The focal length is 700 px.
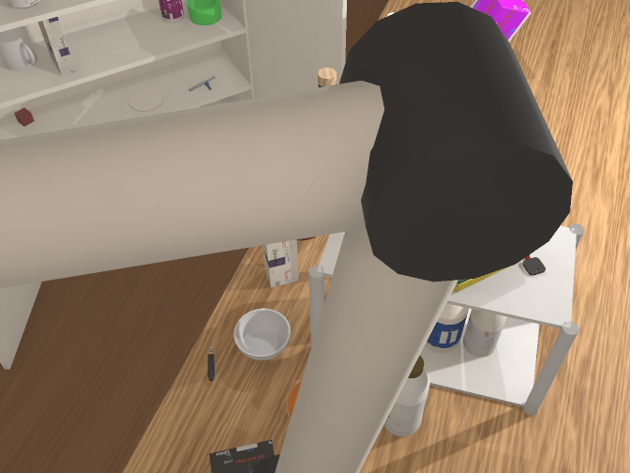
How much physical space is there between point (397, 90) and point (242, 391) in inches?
30.58

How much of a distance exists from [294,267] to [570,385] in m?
0.456

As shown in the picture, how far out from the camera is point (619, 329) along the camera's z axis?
1082 millimetres

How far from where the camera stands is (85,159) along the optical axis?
1.084 feet

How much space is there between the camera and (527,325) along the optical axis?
108.3 cm

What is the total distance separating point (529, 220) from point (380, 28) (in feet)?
0.399

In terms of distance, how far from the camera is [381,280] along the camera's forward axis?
0.390m

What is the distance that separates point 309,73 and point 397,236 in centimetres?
170.7

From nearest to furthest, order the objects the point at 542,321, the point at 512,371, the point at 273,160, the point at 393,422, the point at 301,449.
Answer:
the point at 273,160
the point at 301,449
the point at 542,321
the point at 393,422
the point at 512,371

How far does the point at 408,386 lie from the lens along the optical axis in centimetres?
88.5

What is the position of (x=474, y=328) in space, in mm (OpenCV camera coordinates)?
(232, 134, 1005)

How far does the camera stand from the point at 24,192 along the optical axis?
329 millimetres

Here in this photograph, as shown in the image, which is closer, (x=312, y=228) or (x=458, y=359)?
(x=312, y=228)

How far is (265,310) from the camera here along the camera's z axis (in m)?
1.073

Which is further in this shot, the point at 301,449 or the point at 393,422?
the point at 393,422

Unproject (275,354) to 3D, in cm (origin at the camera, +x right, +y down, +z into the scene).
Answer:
(-5.8, 17.2, 102.7)

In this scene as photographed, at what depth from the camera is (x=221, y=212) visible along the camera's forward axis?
0.329 m
